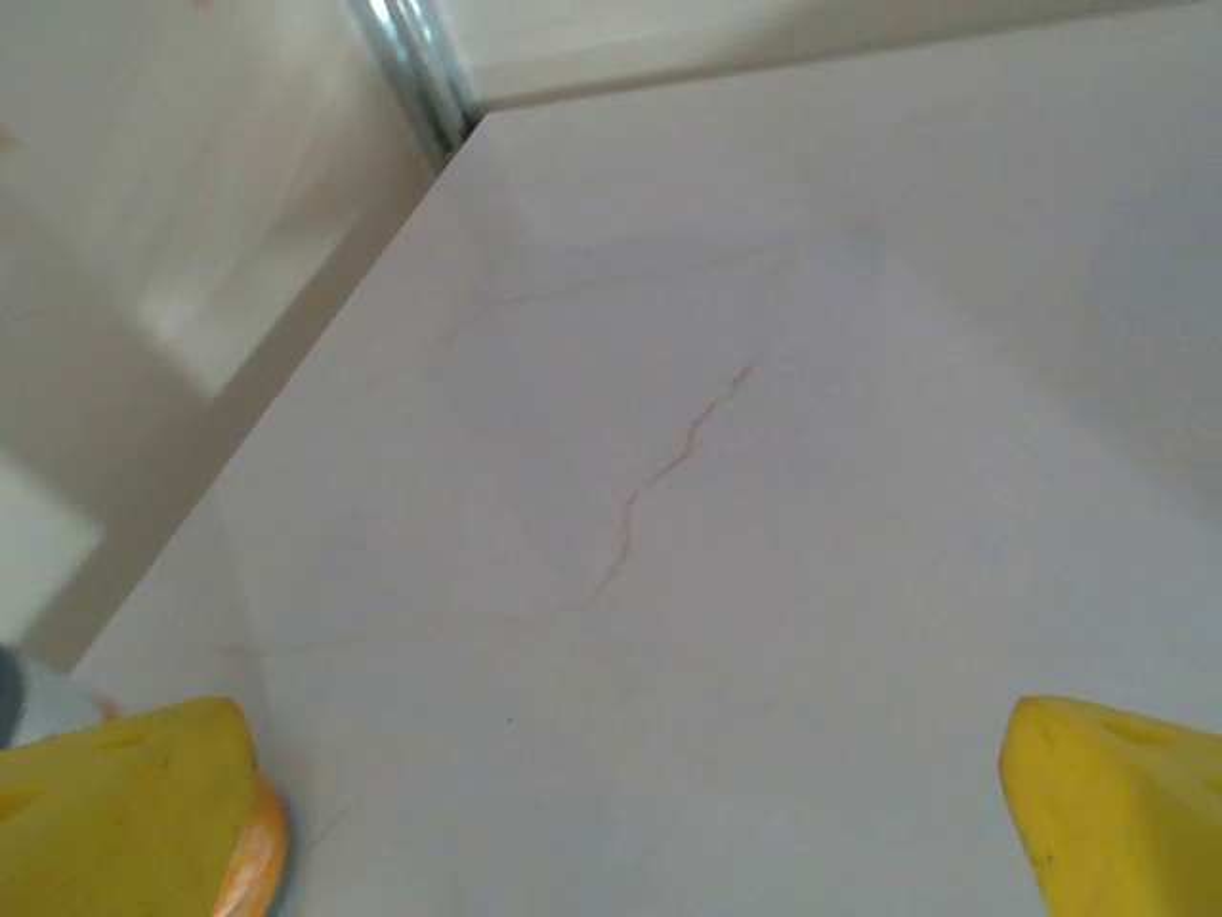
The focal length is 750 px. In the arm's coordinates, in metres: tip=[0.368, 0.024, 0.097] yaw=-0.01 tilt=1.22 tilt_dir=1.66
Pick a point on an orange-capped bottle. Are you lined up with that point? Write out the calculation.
Orange-capped bottle: at (264, 860)
Going straight down, the gripper lands at: (732, 909)
Error right in the picture ≈ -0.113 m
Error up in the picture ≈ 0.015 m
Picture right, in the arm's axes = (cos(yaw), sin(yaw)) = (cos(-0.01), sin(-0.01)) = (1.000, -0.010)
Picture up, in the arm's axes = (-sin(yaw), cos(yaw)) = (0.010, 1.000)
Move = error right × picture right + error up × picture up = -0.113 × (1.000, -0.010) + 0.015 × (0.010, 1.000) = (-0.113, 0.016) m
Goal = tip + move = (0.368, 0.024) + (-0.113, 0.016) = (0.255, 0.040) m
Length of the move = √((-0.113)² + 0.016²) = 0.114 m
Lined up (within 0.02 m)? 0.114 ≥ 0.02, so no
